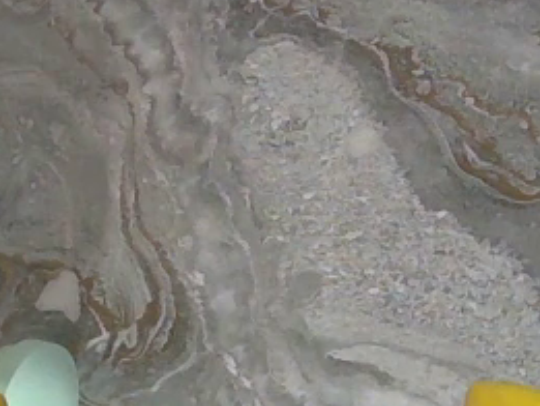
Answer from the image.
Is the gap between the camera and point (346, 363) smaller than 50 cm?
yes
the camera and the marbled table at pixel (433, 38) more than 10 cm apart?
yes
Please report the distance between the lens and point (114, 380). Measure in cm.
Maybe 28.7 cm.
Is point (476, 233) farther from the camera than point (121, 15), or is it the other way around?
Point (121, 15) is farther.
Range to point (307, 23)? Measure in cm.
I'd estimate 31.7 cm.
